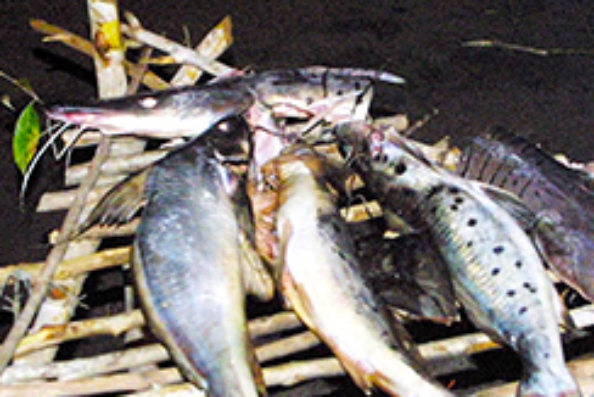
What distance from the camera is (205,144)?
3.45 meters

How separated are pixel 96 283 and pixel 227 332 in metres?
2.89

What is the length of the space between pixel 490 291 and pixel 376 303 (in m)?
0.38

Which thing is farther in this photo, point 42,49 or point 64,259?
point 42,49

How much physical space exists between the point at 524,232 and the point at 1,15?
230 inches

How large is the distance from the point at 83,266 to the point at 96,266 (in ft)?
0.18

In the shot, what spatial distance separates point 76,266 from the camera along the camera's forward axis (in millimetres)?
3312

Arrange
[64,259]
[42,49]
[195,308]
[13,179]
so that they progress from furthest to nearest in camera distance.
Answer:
[42,49] → [13,179] → [64,259] → [195,308]

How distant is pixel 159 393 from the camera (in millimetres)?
2728

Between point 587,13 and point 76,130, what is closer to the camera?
point 76,130

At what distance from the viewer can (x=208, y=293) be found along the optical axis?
290cm

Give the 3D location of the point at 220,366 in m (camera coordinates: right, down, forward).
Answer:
(-0.22, 0.48, 2.71)

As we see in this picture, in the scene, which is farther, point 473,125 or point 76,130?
point 473,125

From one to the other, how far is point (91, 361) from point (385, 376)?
95 cm

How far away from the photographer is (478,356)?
16.5 ft

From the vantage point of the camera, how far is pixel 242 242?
3221mm

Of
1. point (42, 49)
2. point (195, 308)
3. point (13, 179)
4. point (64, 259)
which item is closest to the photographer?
point (195, 308)

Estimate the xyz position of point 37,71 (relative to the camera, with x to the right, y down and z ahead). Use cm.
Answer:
(-195, -94, 731)

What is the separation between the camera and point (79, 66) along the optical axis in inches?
294

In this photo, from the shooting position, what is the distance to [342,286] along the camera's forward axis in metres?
3.01

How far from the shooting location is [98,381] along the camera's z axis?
274 cm

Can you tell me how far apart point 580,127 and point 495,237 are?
13.4 ft

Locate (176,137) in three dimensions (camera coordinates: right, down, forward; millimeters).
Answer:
(-483, -240, 3866)
